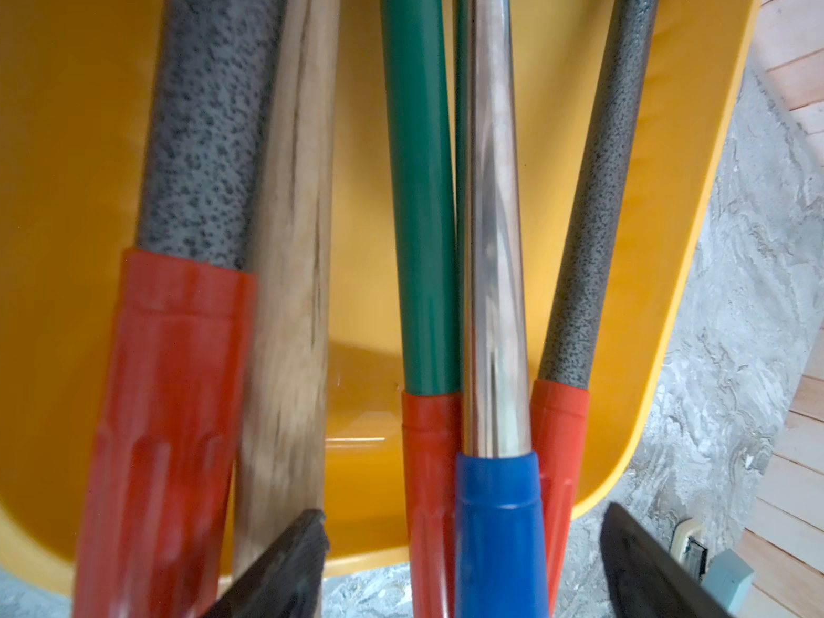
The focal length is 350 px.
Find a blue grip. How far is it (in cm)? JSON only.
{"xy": [500, 528], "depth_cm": 9.9}
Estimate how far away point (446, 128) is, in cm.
11.6
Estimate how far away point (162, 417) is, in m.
0.073
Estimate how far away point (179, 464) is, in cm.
7.4
